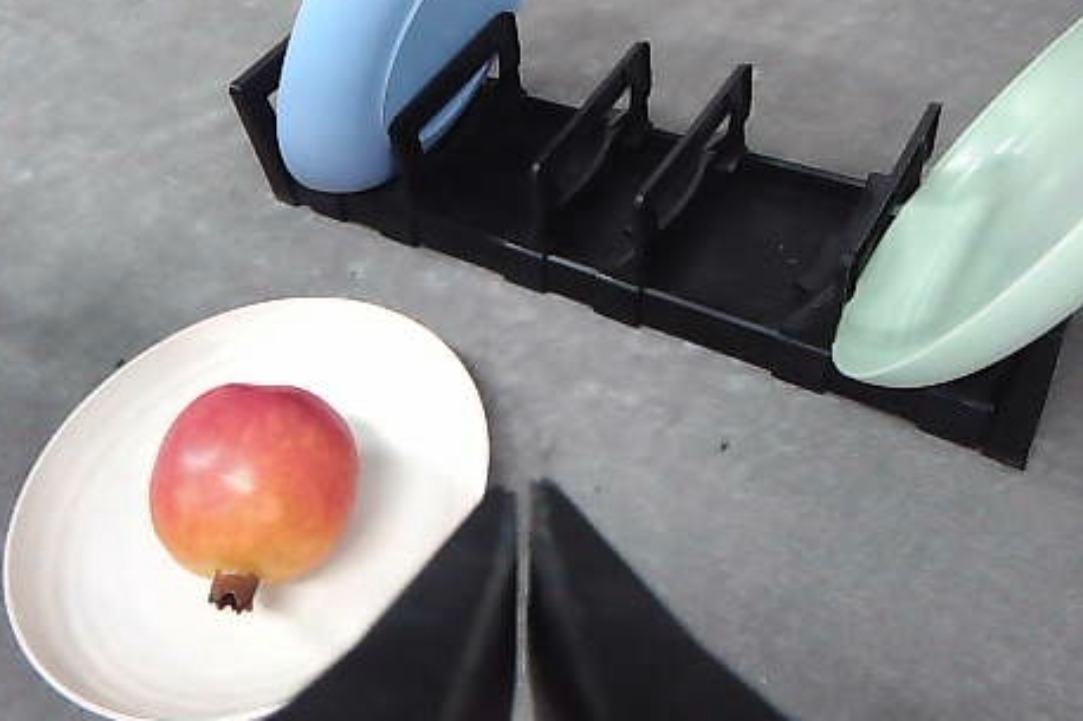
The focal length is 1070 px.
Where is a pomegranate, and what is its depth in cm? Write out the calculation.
Position in the image: (256, 488)
Endpoints: (171, 557), (338, 413)
Span in the image = sqrt((338 - 171)**2 + (557 - 413)**2) = 221 px
True span ~ 8.0 cm
Distance = focal length * true span / span in the image = 1070 * 8.0 / 221 = 38.7 cm
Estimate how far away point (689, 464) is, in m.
0.442
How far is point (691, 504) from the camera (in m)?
0.429
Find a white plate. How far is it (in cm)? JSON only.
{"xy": [381, 386], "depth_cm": 48.6}
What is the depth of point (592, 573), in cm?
10.0
